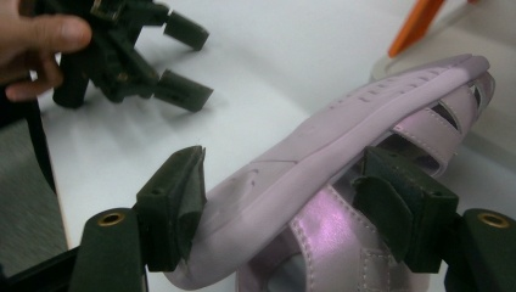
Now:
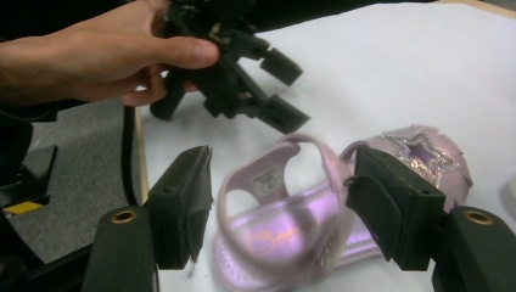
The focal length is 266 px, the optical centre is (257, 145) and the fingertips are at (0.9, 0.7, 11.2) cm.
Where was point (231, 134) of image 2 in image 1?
[142, 116]
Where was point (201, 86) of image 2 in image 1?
[85, 70]
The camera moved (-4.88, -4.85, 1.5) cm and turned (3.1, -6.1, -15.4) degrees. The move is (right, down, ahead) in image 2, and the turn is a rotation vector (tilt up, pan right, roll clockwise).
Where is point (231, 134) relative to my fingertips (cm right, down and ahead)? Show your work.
Match in image 1: (142, 116)
Lens distortion: small
With the camera's turn undone = (142, 116) rotated by (-3.1, 6.1, 15.4) degrees = (184, 107)
Shift in x = 184 − 231 = -47 px
Pixels from centre = 184 − 257 = -73 px
Depth = (focal length × move right − pixels from centre × move ahead) ÷ shift = (266 × (-4.88) − (-73) × 1.5) ÷ (-47) = (-1298.08 − (-109.5)) ÷ (-47) = -1188.58 ÷ (-47) = 25.3 cm
Right of the camera = (x − centre x) × depth ÷ focal length = (231 − 257) × 25.3 ÷ 266 = -2.5 cm
Down from the camera = (y − centre y) × depth ÷ focal length = (134 − 145) × 25.3 ÷ 266 = -1.0 cm
From the fingertips = (right, down, depth) − fingertips = (-2.5, -1.0, 25.3) − (0.9, 0.7, 11.2) = (-3.4, -1.7, 14.1) cm
Is that point where the fingertips would close? no
